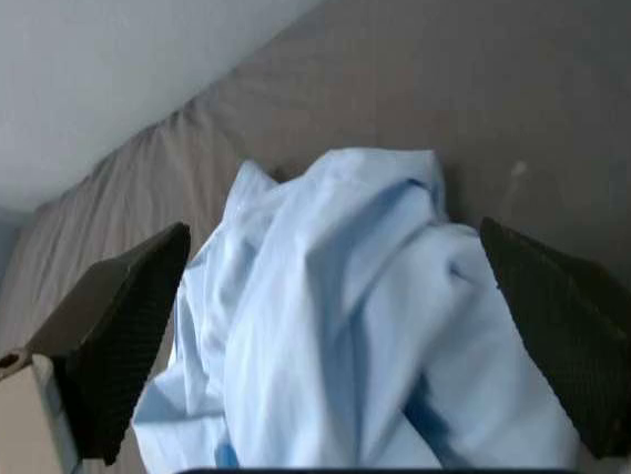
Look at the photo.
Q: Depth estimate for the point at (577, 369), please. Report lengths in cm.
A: 8.2 cm
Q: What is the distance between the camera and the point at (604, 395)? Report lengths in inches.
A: 3.0 in
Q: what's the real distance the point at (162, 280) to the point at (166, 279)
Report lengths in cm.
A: 0.3 cm
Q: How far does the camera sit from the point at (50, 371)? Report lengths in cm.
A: 6.7 cm
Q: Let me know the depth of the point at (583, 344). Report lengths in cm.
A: 7.9 cm
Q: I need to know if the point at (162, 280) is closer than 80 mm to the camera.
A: no
